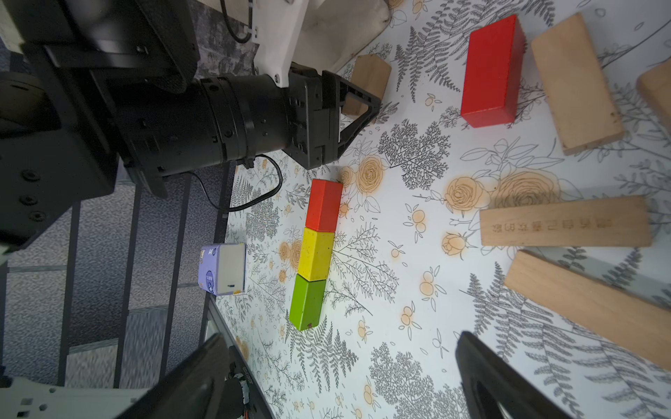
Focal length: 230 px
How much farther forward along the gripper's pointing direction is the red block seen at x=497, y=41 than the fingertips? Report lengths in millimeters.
about 129 millimeters

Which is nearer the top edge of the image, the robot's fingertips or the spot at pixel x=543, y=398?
the robot's fingertips

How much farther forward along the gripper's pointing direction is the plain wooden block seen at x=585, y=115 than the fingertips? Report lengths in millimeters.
about 82 millimeters

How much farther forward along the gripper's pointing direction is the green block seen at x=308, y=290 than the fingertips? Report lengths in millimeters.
about 161 millimeters

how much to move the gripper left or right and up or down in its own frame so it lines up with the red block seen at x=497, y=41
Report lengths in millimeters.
106 millimeters right, then 113 millimeters up

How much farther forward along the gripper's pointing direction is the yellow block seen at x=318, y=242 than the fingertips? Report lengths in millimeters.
about 183 millimeters

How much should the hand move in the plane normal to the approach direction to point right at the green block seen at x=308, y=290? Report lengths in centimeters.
4.0 centimeters left, then 12.9 centimeters down

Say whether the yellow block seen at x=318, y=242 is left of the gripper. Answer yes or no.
yes

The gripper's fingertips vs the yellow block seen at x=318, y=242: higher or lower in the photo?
lower

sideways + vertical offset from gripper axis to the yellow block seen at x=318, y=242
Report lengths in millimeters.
28 millimeters left, then 75 millimeters down

